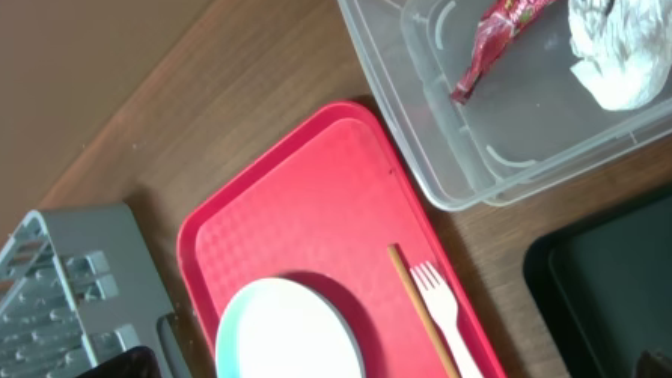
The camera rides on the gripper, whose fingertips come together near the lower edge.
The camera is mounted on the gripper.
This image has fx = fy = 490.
alignment offset from the gripper's centerline to the red wrapper at (511, 6) = right by 8.3 cm; up by 4.7 cm
the red wrapper at (511, 6) forward distance from tips along the gripper's axis = 30.9 cm
